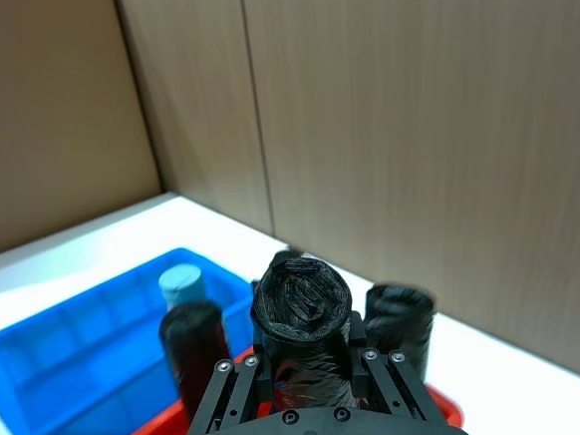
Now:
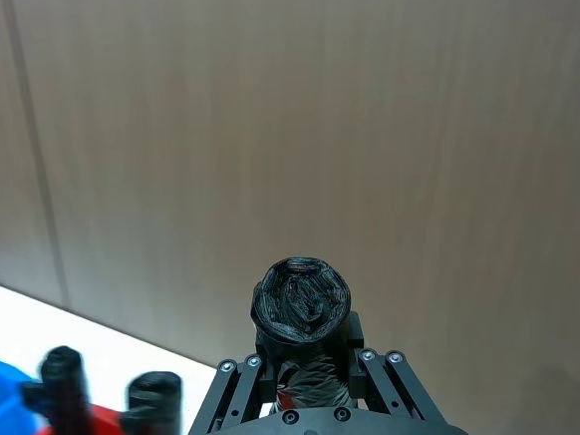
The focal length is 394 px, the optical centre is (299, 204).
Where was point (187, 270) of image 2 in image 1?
[406, 191]
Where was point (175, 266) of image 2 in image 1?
[392, 187]
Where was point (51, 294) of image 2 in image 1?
[262, 222]
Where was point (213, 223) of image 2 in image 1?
[446, 129]
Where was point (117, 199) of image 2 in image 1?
[329, 113]
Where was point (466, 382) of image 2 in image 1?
out of view
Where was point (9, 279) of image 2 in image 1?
[225, 207]
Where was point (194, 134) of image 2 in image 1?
[429, 13]
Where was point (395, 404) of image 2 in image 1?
on the gripper
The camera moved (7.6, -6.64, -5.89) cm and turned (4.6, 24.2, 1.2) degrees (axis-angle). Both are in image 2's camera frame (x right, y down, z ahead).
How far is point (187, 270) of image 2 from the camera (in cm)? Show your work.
Match in image 1: (406, 191)
Lens distortion: small
With the camera's turn undone = (406, 191) rotated by (-4.6, -24.2, -1.2) degrees = (237, 223)
Shift in x = 237 - 187 = 50 px
Pixels from centre = 237 - 299 = -62 px
Depth = (focal length · move right - pixels from centre · move ahead) / shift = (394 · 7.6 - (-62) · (-5.89)) / 50 = (2994.4 - 365.18) / 50 = 2629.22 / 50 = 52.6 cm
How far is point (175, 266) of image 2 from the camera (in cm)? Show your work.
Match in image 1: (392, 187)
Lens distortion: small
With the camera's turn undone = (392, 187) rotated by (-4.6, -24.2, -1.2) degrees = (223, 219)
Shift in x = 223 - 175 = 48 px
Pixels from centre = 223 - 299 = -76 px
Depth = (focal length · move right - pixels from centre · move ahead) / shift = (394 · 7.6 - (-76) · (-5.89)) / 48 = (2994.4 - 447.64) / 48 = 2546.76 / 48 = 53.1 cm
